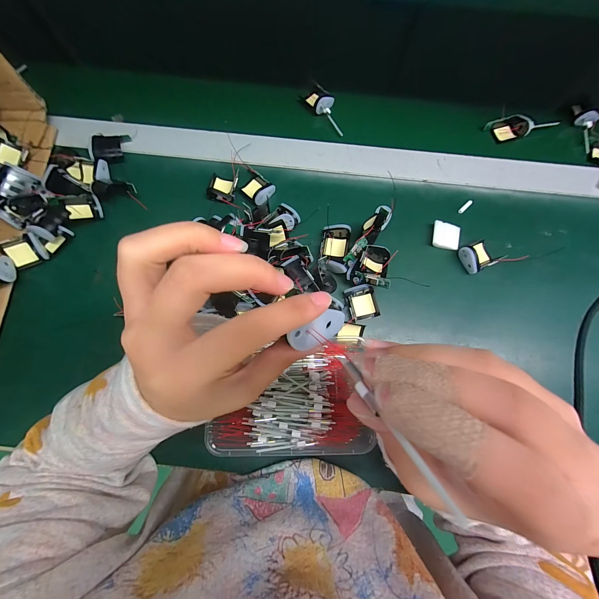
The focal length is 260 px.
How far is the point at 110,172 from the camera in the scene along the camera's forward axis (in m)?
0.377

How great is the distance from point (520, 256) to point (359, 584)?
1.270 feet

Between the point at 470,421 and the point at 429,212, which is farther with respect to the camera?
the point at 429,212

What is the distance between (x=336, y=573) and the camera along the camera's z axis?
0.197 meters

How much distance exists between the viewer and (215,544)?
200 mm

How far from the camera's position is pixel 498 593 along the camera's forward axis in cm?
18.6

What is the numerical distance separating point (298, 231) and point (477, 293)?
0.252 meters

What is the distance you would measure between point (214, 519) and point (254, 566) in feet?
0.168

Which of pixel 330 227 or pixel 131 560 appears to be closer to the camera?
pixel 131 560

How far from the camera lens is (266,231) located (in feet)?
1.090

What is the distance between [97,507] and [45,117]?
19.40 inches

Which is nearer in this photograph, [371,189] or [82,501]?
[82,501]

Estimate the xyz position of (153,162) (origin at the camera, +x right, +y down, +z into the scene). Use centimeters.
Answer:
(-21.0, -19.8, 38.0)

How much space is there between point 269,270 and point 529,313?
0.385 metres

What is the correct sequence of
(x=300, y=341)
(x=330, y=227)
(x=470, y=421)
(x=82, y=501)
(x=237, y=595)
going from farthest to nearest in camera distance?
(x=330, y=227) > (x=82, y=501) > (x=237, y=595) > (x=300, y=341) > (x=470, y=421)

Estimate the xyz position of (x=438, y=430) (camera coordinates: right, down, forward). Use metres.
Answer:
(0.038, 0.036, 0.072)

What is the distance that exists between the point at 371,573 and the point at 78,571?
0.200 meters

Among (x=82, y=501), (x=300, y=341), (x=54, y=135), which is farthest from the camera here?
(x=54, y=135)

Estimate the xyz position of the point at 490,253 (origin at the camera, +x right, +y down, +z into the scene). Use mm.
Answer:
(256, -62, 354)

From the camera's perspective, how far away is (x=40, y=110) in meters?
0.365

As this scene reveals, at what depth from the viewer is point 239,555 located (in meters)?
0.196

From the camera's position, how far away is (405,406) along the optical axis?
7.7 cm

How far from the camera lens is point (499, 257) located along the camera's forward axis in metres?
0.345
